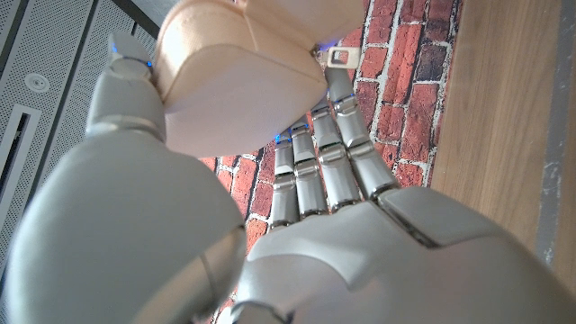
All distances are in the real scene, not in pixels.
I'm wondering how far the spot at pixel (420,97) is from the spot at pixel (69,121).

Around 59.6 in.

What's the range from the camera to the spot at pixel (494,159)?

Around 11.3 in.

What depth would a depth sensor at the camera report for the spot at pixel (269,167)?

Around 21.9 in.

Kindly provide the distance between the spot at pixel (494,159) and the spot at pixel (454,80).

Around 9.9 in.

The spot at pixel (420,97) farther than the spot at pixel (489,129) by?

Around 7.6 in.

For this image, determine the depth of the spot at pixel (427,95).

Around 19.6 in.

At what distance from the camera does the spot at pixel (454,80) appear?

Around 17.8 in.

